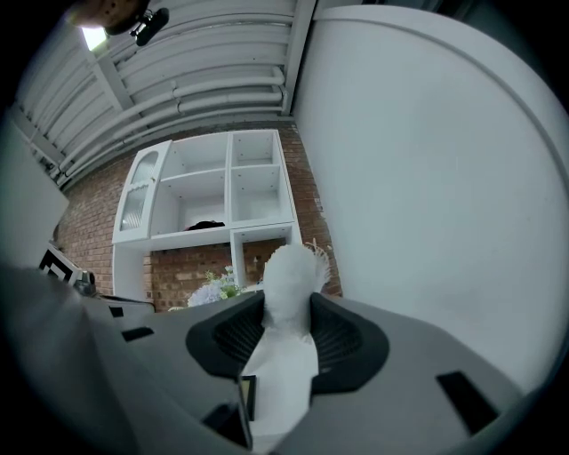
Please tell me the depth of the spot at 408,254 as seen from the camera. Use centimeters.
35.9 cm.
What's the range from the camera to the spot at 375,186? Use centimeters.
47.6 cm.
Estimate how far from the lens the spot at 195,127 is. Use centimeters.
107.0 cm.
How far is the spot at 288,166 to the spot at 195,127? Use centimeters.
114.4 cm.
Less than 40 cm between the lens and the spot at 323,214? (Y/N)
N.
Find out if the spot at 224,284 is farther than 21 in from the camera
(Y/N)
N.
